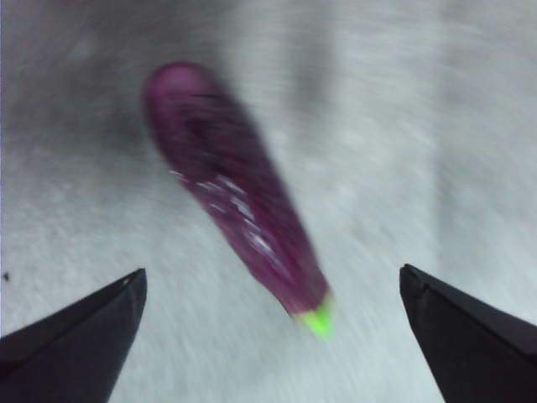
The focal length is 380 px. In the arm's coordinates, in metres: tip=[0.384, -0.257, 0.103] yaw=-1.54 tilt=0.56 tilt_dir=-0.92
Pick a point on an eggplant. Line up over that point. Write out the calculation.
Eggplant: pixel (238, 197)
Going straight down, the gripper lands at: (203, 245)
Gap right in the image ≈ 0.007 m
Gap up in the image ≈ 0.027 m
Image right, in the arm's axes = (cos(yaw), sin(yaw)) = (cos(-1.54), sin(-1.54)) = (0.031, -1.000)
Image up, in the arm's axes = (-sin(yaw), cos(yaw)) = (1.000, 0.031)
Move = gap right · image right + gap up · image up = 0.007 · (0.031, -1.000) + 0.027 · (1.000, 0.031) = (0.027, -0.006) m
Goal = tip + move = (0.384, -0.257) + (0.027, -0.006) = (0.411, -0.263) m
Distance to move = √(0.027² + (-0.006)²) = 0.028 m
Lined up before the move (within 0.02 m)? 0.028 ≥ 0.02, so no
